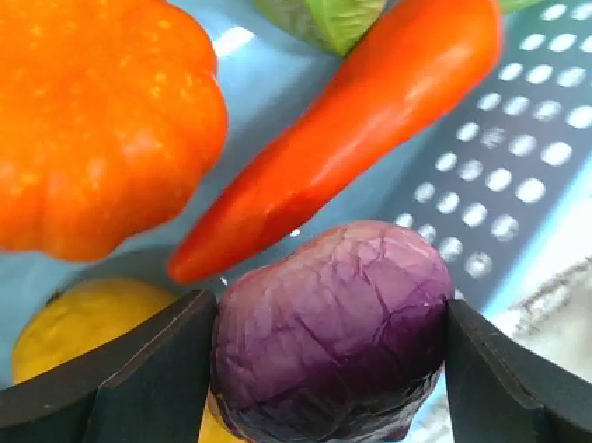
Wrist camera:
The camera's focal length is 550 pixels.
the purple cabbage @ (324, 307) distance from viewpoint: 12.5 centimetres
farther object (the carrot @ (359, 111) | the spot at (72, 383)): the carrot @ (359, 111)
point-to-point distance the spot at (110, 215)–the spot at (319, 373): 6.3 centimetres
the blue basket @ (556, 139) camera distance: 17.2 centimetres
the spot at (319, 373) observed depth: 12.2 centimetres
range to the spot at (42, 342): 17.3 centimetres
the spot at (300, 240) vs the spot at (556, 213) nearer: the spot at (556, 213)
